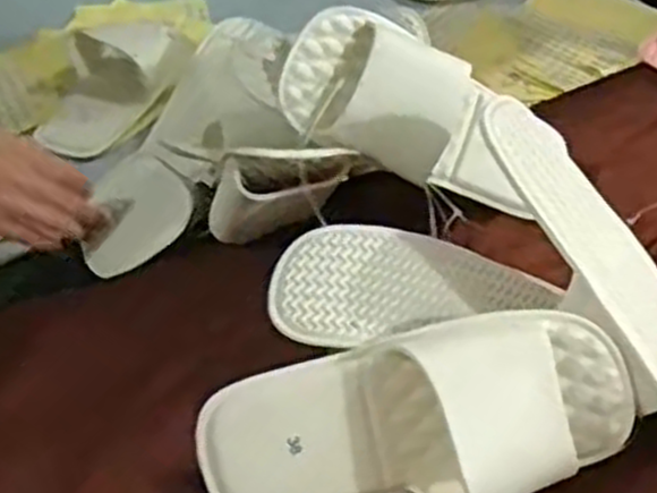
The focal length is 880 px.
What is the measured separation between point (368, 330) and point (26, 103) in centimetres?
54.8

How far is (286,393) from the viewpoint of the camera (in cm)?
49.8

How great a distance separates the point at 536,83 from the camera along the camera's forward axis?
99.2 centimetres

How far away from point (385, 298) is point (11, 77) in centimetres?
59.0

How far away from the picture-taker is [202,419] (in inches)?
19.52

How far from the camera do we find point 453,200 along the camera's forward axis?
0.65 meters

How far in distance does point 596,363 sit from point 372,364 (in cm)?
13.4

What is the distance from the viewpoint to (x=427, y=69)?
64.3 cm

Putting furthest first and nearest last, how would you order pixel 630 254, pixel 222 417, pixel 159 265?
pixel 159 265, pixel 630 254, pixel 222 417

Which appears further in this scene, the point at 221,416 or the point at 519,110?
the point at 519,110

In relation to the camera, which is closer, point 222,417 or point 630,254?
point 222,417

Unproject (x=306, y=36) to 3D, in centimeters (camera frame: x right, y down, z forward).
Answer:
(-1.5, -14.5, 62.4)

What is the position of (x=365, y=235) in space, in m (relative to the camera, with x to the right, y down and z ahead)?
(0.024, -0.007, 0.572)

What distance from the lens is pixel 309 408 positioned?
49.7 cm

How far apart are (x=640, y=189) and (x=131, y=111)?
510 mm

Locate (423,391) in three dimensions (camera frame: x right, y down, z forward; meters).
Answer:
(0.055, 0.085, 0.506)

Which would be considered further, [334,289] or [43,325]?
[43,325]

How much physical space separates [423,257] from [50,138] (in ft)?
1.56

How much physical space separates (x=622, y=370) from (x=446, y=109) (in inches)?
9.49

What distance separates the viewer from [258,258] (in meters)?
0.63

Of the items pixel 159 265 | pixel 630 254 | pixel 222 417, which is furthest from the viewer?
pixel 159 265

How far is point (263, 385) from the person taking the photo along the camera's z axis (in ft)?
1.64

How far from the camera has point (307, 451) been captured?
0.49 m
